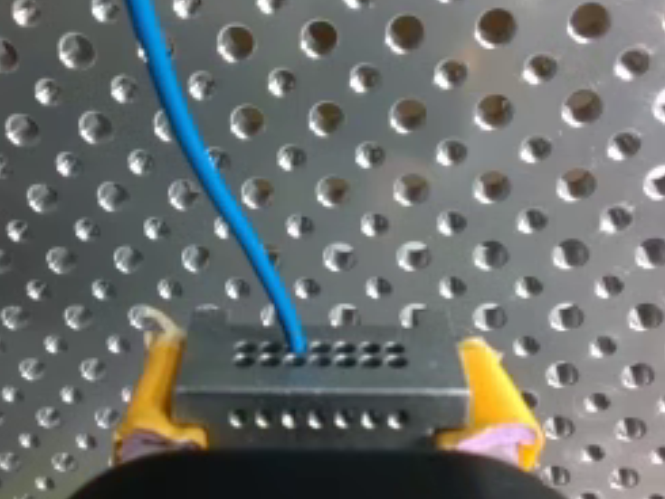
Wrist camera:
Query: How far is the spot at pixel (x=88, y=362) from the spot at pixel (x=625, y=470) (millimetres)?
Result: about 167 millimetres
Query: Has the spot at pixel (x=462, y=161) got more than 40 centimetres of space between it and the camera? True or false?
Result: false
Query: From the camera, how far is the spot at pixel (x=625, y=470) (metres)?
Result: about 0.251 metres
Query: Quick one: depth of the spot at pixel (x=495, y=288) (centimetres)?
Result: about 22.1 centimetres
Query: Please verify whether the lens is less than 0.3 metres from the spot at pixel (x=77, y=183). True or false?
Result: true
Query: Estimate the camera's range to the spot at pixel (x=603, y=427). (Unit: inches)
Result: about 9.4 inches
